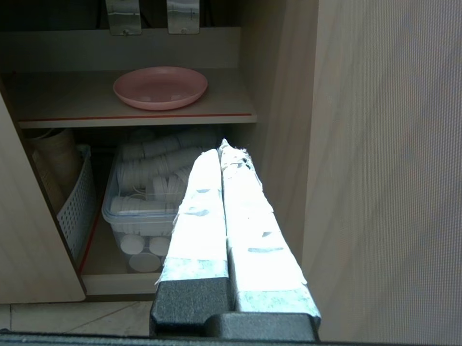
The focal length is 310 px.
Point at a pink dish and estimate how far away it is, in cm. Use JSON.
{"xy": [160, 87], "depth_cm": 70.3}
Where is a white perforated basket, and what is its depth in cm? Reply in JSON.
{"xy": [78, 212], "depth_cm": 82.5}
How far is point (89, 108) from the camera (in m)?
0.636
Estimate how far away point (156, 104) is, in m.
0.591
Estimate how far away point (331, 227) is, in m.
0.343
